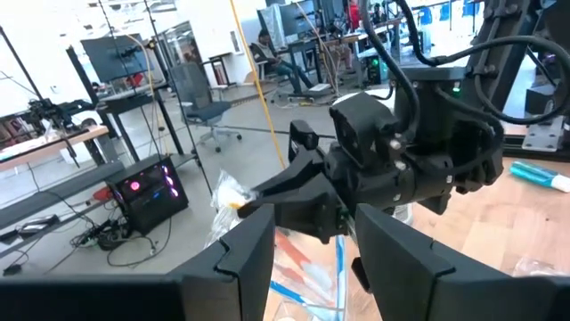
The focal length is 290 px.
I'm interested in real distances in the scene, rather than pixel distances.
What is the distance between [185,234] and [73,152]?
40.13 inches

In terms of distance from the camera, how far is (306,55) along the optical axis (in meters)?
4.68

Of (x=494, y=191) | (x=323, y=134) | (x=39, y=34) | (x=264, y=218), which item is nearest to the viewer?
(x=264, y=218)

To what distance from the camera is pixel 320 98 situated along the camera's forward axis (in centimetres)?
452.0

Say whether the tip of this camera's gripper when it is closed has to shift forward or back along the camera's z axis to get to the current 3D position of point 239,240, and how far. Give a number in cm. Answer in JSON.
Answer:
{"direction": "back", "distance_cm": 3.5}

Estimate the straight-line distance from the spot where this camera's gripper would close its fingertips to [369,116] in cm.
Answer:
13.1

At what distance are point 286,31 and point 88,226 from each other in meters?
3.63

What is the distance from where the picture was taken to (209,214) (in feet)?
7.56

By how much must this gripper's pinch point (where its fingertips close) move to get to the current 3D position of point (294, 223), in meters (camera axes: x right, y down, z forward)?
(-0.004, 0.030, 0.125)

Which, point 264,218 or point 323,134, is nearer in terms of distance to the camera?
point 264,218

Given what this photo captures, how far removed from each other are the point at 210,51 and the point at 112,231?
4553 mm

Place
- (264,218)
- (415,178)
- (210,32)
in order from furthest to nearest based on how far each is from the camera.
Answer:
(210,32) > (415,178) > (264,218)

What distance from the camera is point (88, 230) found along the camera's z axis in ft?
7.77

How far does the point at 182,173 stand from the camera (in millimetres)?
3214

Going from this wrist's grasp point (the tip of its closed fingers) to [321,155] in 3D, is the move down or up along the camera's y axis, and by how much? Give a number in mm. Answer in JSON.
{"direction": "up", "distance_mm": 26}

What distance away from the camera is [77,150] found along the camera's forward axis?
2514mm

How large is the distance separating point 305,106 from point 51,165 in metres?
3.20

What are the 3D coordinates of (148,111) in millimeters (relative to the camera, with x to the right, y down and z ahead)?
(-1541, -569, 3185)

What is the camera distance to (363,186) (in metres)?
0.23

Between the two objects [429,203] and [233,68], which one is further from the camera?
[233,68]

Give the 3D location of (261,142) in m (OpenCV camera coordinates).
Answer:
(-0.315, -0.256, 3.514)

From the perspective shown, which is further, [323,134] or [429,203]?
[323,134]

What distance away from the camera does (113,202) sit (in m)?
2.41

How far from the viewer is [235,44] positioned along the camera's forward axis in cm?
603.4

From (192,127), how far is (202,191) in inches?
61.73

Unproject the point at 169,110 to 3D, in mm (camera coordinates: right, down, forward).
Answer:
(-1409, -636, 3446)

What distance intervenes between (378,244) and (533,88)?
11.368 feet
